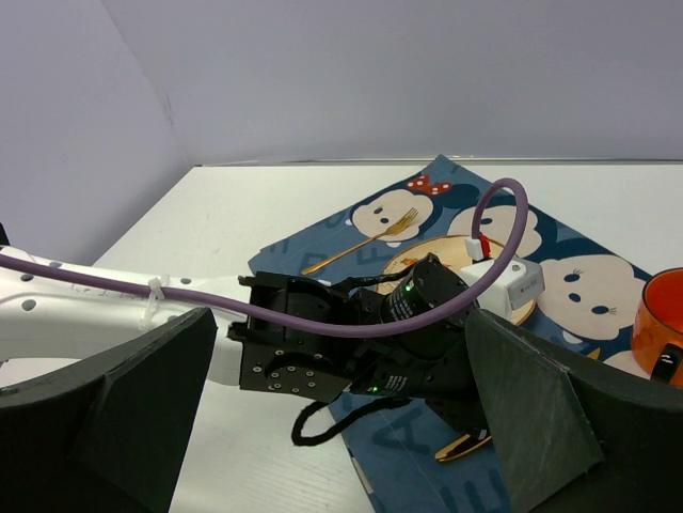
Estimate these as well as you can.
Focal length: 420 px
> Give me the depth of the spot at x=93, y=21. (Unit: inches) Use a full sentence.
The camera is separated from the spot at x=93, y=21 by 34.1 inches.
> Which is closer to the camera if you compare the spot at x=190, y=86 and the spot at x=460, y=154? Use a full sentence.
Depth-wise, of the spot at x=190, y=86 and the spot at x=460, y=154, the nearer is the spot at x=460, y=154.
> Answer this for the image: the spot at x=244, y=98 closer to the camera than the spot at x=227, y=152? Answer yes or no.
Yes.
